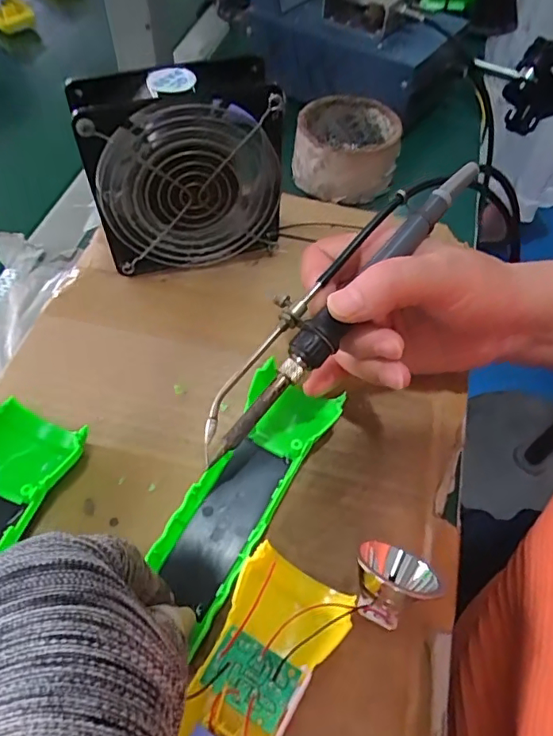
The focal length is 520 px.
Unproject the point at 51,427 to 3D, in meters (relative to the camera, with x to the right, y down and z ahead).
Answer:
(-0.128, 0.034, 0.295)

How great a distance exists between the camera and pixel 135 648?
0.488 ft

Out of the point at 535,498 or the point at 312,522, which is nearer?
the point at 312,522

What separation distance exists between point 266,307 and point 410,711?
9.72 inches

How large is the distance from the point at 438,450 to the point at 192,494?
0.145 meters

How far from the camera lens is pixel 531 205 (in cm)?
128.6

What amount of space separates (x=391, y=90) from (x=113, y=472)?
44.6 cm

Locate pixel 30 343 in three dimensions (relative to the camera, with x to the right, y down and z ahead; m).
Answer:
(-0.160, -0.016, 0.340)

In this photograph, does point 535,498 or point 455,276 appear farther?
point 535,498

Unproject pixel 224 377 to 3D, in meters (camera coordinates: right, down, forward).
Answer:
(-0.033, 0.006, 0.330)

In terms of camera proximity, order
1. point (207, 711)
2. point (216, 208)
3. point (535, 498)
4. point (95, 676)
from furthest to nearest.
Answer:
point (535, 498) > point (216, 208) > point (207, 711) > point (95, 676)

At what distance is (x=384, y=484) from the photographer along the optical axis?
29.2 centimetres

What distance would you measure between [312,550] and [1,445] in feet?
0.569

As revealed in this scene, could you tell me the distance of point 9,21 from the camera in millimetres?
665

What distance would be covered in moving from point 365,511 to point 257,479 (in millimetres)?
71

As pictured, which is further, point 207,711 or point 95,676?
point 207,711

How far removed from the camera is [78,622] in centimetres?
14.5

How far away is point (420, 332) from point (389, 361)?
0.048 m

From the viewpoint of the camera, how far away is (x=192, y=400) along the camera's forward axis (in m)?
0.318

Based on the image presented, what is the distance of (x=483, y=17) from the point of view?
581 mm

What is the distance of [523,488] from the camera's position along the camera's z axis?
1.095 meters

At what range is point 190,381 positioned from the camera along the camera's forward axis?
0.326 metres

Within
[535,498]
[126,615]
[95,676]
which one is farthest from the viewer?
[535,498]
